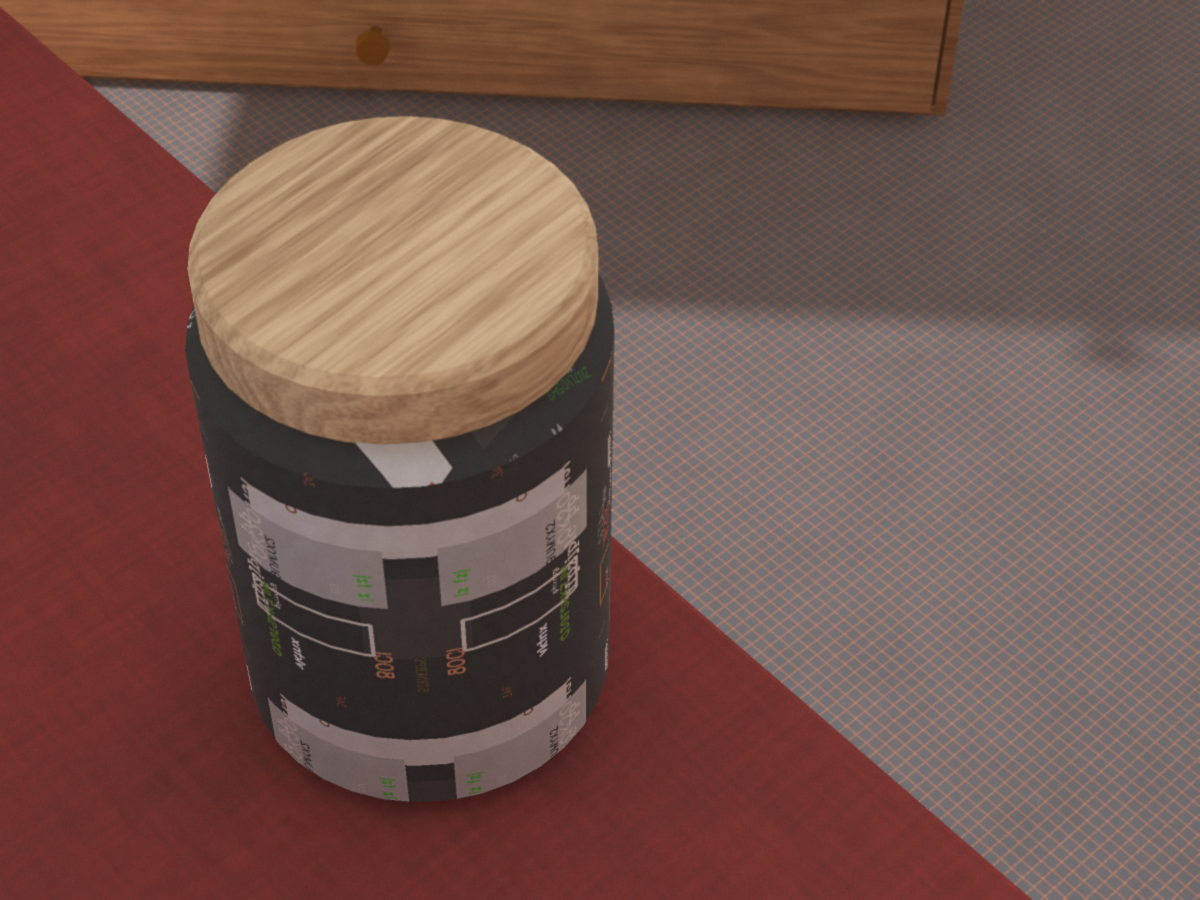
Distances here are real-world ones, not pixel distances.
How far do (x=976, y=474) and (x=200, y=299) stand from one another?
1.143 metres

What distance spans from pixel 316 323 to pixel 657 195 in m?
1.309

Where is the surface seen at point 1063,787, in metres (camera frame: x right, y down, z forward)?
(0.278, 0.202, 1.260)

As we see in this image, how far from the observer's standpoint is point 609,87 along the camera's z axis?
1672 millimetres

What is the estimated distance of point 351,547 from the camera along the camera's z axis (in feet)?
1.121

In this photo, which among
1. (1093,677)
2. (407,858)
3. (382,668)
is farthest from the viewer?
(1093,677)

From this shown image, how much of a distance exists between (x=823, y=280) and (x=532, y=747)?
1188mm

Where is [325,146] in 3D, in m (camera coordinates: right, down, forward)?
(-0.046, -0.051, 0.355)

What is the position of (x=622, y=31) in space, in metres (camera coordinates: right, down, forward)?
(0.017, -0.325, 1.631)

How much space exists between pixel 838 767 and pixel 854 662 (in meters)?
0.922

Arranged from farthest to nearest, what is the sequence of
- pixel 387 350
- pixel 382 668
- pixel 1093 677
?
pixel 1093 677 > pixel 382 668 > pixel 387 350

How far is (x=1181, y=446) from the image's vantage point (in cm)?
144.7

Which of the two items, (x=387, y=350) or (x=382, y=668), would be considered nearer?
(x=387, y=350)

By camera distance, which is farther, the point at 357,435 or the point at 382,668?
the point at 382,668

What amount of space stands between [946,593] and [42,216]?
92.9 centimetres

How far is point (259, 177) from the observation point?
34.9cm

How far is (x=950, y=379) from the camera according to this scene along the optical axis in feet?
4.884

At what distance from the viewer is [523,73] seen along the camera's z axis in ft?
5.470

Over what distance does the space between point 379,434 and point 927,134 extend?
4.594 ft

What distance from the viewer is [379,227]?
341mm

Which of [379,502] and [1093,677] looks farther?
[1093,677]

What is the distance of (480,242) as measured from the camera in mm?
339

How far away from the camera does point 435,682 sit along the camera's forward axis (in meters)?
0.369
